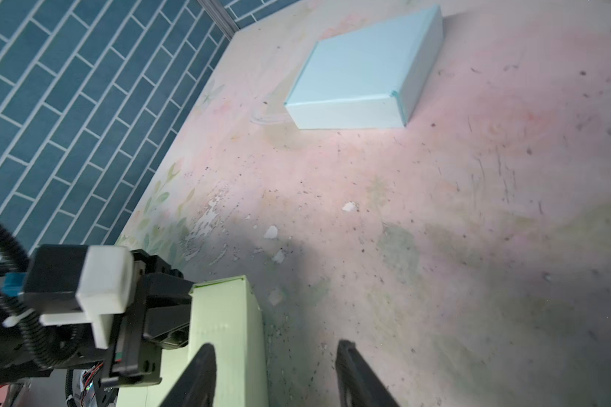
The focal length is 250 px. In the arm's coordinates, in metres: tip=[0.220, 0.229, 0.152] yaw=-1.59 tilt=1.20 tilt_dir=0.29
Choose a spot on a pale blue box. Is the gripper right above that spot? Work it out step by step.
Pale blue box: pixel (358, 85)
Where the gripper would land: (385, 377)
Gap right in the picture: about 0.052 m, after correcting for the viewing angle (in raw pixels, the point is left of the landing spot)
Gap up in the picture: about 0.240 m
Picture right, in the arm's axes = (cos(yaw), sin(yaw)) = (cos(-1.59), sin(-1.59)) = (-0.019, -1.000)
Picture up, in the arm's axes = (-sin(yaw), cos(yaw)) = (1.000, -0.019)
Move = gap right * picture right + gap up * picture up = 0.052 * (-0.019, -1.000) + 0.240 * (1.000, -0.019) = (0.239, -0.057) m
Goal = tip + move = (0.220, 0.229) + (0.239, -0.057) = (0.459, 0.172) m
Length of the move = sqrt(0.239^2 + (-0.057)^2) = 0.246 m
Lined up (within 0.02 m)? 0.246 >= 0.02, so no
